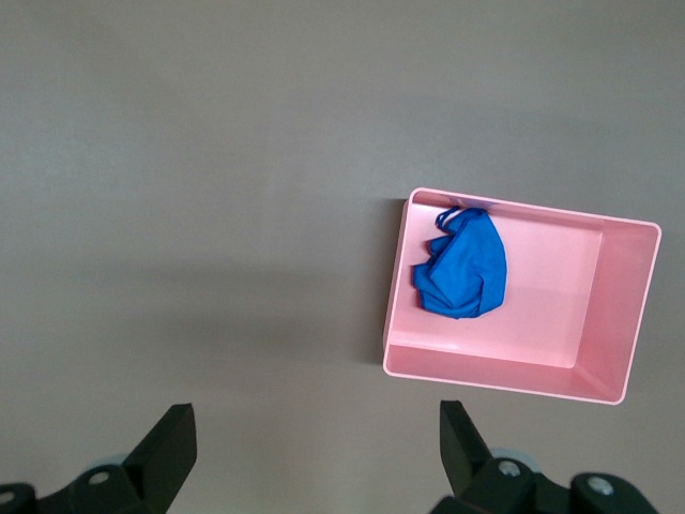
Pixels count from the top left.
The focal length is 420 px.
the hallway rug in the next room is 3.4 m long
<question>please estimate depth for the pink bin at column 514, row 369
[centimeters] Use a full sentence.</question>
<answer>The distance between the lens and the pink bin at column 514, row 369 is 61.0 centimetres.</answer>
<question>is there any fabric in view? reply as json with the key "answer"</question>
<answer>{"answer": "yes"}</answer>
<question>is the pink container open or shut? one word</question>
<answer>open</answer>
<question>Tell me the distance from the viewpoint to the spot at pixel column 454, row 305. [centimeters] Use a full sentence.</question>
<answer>Measured from the camera, the spot at pixel column 454, row 305 is 58.8 centimetres away.</answer>
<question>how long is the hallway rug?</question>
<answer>3.4 m long</answer>
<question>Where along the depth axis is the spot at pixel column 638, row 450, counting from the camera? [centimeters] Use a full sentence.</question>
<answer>In this image, the depth of the spot at pixel column 638, row 450 is roughly 65.5 centimetres.</answer>
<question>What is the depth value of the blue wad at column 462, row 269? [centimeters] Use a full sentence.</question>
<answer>The blue wad at column 462, row 269 sits 58.0 centimetres from the camera.</answer>
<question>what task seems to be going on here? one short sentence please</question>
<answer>the gripper seems to be putting a blue cloth item into a pink bin or taking it out.</answer>
